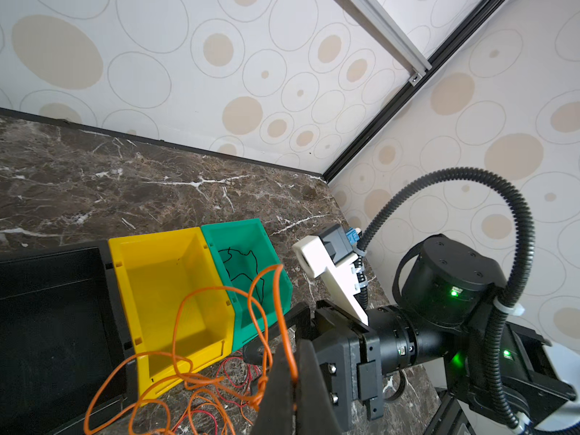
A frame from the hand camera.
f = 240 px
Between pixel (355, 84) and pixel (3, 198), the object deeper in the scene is pixel (355, 84).
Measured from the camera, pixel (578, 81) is 49.8 cm away.
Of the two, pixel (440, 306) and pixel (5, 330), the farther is pixel (5, 330).
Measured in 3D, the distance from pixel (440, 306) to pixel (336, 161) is 76.5 cm.
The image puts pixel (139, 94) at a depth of 48.6 cm.
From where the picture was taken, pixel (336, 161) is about 92.2 cm away.
